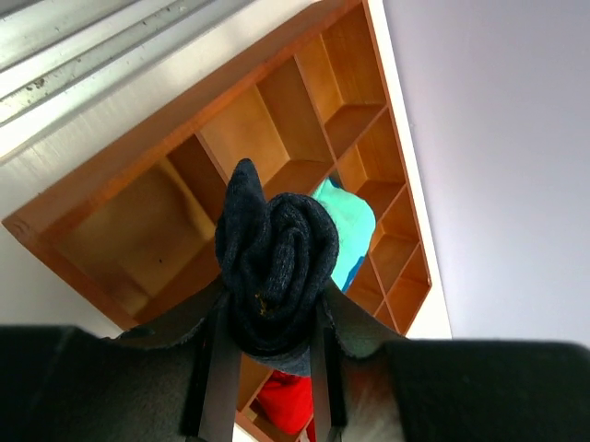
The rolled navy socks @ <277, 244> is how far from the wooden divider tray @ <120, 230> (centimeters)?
Around 12.8 cm, point to point.
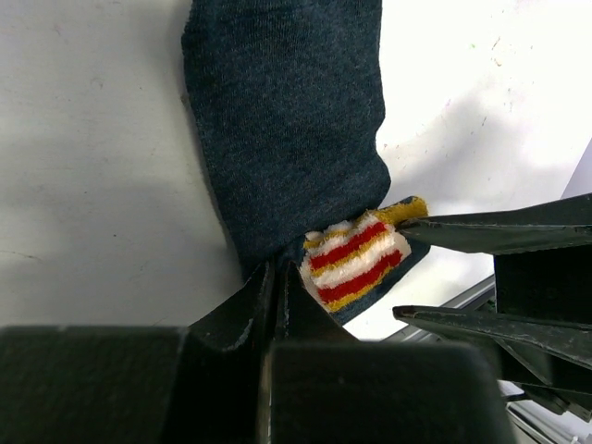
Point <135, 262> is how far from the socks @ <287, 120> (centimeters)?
Around 6.8 cm, point to point.
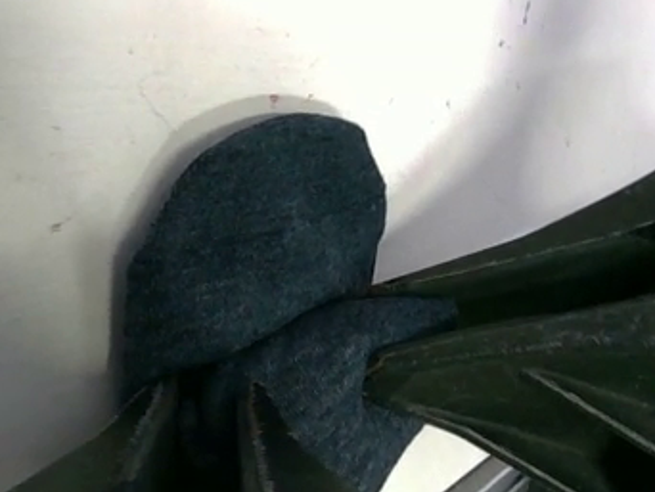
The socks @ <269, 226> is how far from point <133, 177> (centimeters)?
Around 3.1 cm, point to point.
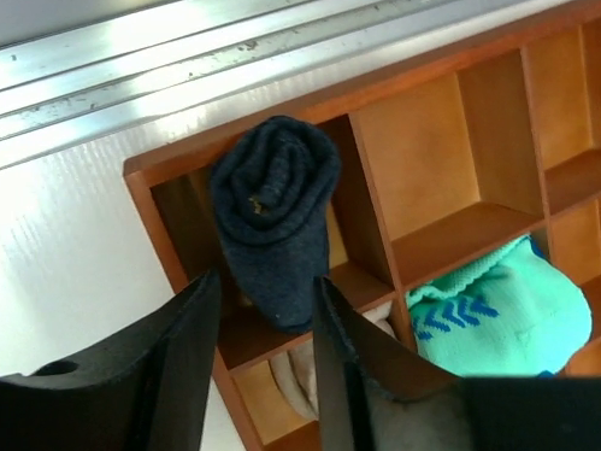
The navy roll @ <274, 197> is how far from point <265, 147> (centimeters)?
Around 1.9 cm, point to point.
